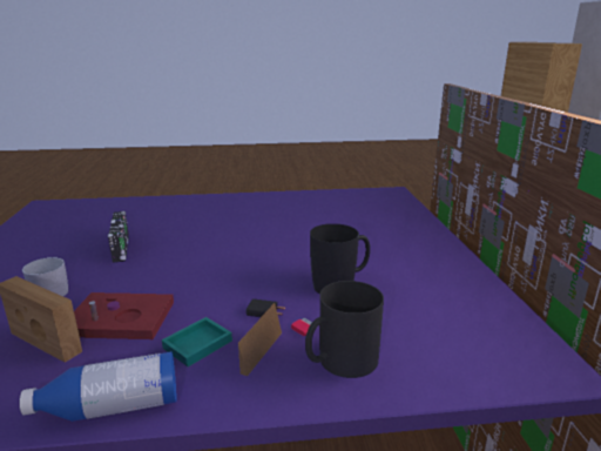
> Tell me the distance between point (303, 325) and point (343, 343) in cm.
14
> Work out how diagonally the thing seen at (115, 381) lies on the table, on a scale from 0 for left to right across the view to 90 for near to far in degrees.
15
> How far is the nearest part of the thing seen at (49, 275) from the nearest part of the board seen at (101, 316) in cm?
6
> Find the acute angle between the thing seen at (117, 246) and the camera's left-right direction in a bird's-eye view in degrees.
74
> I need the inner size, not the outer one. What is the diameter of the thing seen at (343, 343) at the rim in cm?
9
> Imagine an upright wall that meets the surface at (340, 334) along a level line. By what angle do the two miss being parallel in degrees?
1
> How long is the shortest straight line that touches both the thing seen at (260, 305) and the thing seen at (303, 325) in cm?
3
